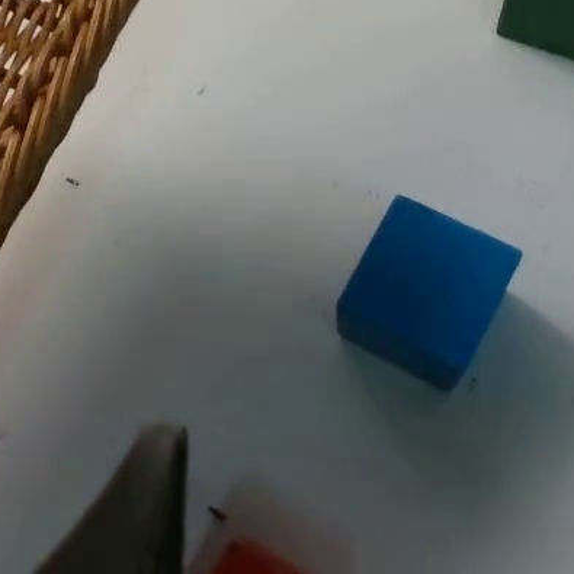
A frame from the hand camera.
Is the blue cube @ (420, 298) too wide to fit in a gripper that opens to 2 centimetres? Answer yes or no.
Yes.

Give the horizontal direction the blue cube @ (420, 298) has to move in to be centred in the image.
left

